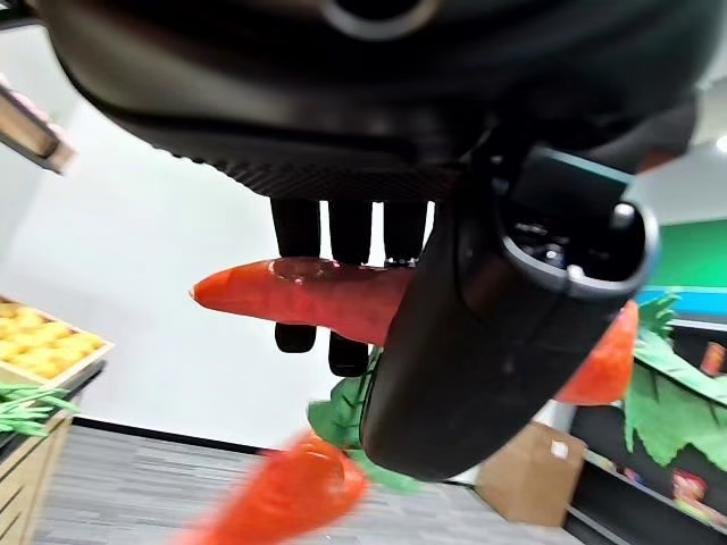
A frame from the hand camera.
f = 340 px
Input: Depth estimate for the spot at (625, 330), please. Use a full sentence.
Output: The distance from the camera to the spot at (625, 330) is 3.4 inches.
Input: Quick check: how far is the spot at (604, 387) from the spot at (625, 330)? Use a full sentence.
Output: The spot at (625, 330) lies at a distance from the spot at (604, 387) of about 0.7 inches.
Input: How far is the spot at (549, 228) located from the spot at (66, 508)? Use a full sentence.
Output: The distance from the spot at (549, 228) to the spot at (66, 508) is 64.2 inches.
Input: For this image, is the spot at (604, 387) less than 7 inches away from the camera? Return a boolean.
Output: true
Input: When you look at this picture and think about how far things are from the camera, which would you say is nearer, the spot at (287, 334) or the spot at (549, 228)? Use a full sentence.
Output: Out of the spot at (287, 334) and the spot at (549, 228), closest to the camera is the spot at (549, 228).
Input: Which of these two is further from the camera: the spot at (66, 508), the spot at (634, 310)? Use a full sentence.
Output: As for the spot at (66, 508) and the spot at (634, 310), the farther away is the spot at (66, 508).
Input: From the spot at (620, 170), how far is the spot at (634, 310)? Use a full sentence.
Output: A straight line from the spot at (620, 170) to the spot at (634, 310) would be 2.0 inches long.
